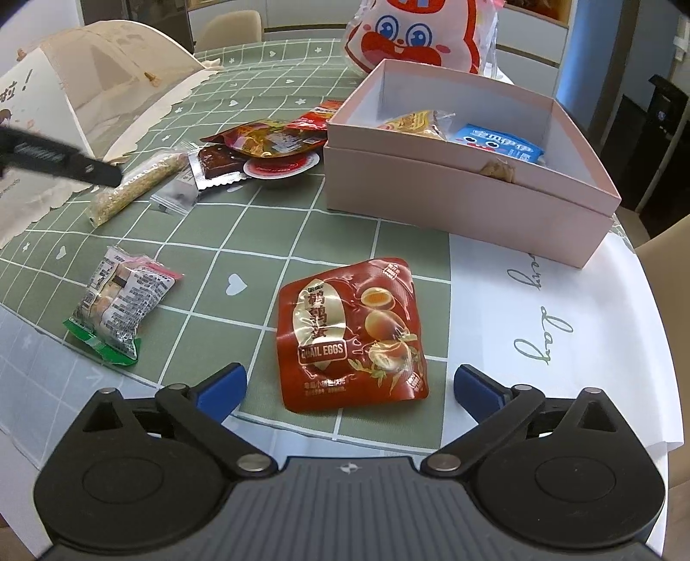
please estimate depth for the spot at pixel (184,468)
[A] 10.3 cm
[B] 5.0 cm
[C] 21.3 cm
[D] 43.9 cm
B
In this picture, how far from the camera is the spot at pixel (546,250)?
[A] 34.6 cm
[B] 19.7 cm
B
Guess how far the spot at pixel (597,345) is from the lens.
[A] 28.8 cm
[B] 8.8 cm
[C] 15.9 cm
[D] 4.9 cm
C
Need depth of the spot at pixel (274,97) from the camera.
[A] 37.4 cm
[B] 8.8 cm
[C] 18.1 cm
A
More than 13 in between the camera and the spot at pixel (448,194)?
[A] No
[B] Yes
A
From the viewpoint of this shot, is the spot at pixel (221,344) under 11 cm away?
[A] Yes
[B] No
B
